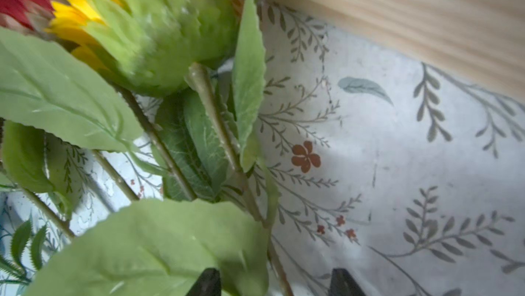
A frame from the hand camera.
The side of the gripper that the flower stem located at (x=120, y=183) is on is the left.
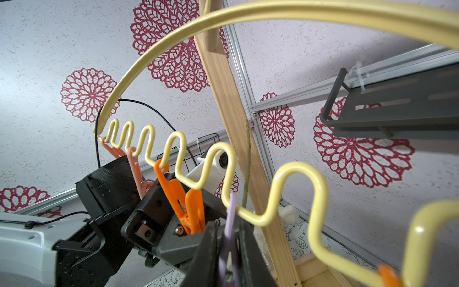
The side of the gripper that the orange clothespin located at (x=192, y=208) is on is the left.
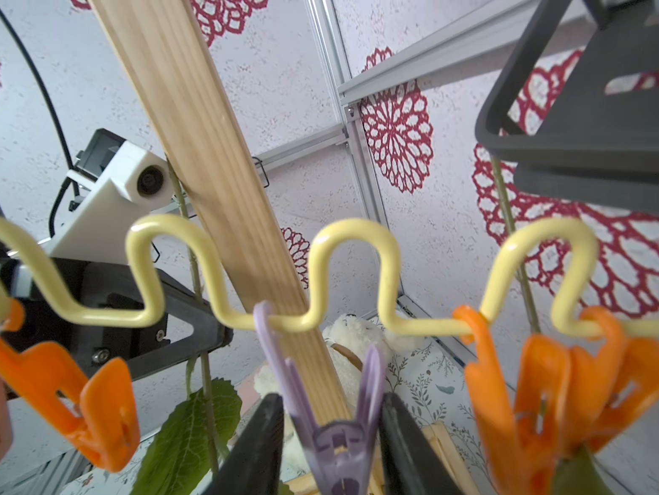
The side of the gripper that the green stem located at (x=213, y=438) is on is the left.
